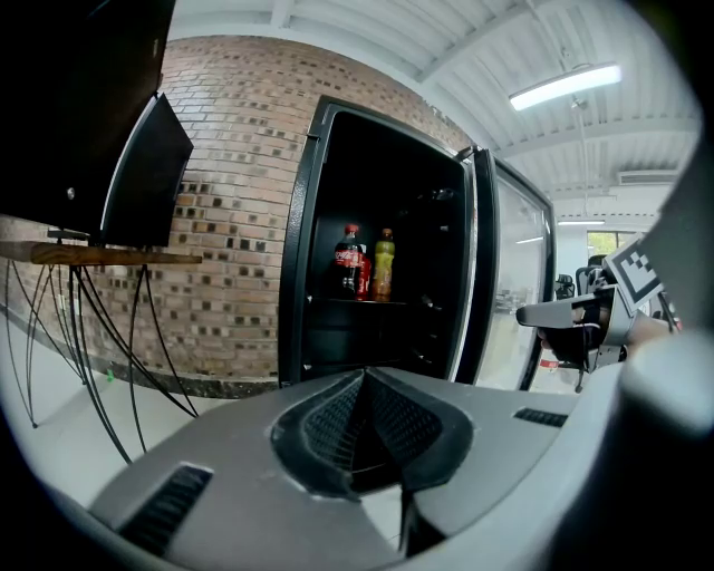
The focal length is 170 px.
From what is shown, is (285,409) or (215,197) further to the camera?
(215,197)

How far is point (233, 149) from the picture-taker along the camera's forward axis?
23.31 inches

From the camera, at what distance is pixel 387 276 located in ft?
1.716

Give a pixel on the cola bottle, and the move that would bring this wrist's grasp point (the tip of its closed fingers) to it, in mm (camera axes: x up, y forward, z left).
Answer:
(349, 259), offset (105, 237, 28)

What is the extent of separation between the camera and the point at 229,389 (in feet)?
2.238

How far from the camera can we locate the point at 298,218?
0.727 ft

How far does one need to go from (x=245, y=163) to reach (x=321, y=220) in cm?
60.9

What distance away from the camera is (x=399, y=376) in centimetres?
9.2

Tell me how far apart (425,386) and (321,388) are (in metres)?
0.055

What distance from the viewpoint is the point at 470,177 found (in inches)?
12.84

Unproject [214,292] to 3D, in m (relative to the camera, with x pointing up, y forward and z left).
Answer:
(-0.041, 0.651, 0.681)

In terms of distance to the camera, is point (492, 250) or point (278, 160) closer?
point (492, 250)

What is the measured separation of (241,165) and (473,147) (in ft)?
3.123

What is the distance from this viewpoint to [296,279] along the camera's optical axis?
0.750 feet

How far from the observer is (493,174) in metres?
0.271

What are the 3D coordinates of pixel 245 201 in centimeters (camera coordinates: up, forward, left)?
(39.5, 66.7, 54.0)

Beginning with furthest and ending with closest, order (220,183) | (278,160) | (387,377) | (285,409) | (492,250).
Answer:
(278,160), (220,183), (492,250), (387,377), (285,409)

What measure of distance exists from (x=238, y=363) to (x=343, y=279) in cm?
80.6
